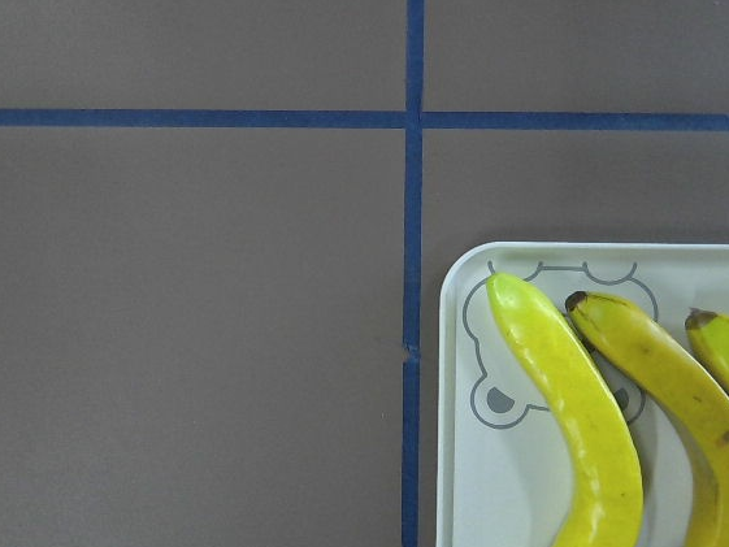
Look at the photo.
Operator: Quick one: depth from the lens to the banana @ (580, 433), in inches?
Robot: 13.1 inches
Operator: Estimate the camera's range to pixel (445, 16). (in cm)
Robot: 34.5 centimeters
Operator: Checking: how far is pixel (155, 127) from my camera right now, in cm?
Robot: 34.8 centimeters
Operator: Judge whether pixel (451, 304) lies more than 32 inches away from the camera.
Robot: Nope
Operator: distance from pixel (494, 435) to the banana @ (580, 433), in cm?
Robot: 5.1 centimeters
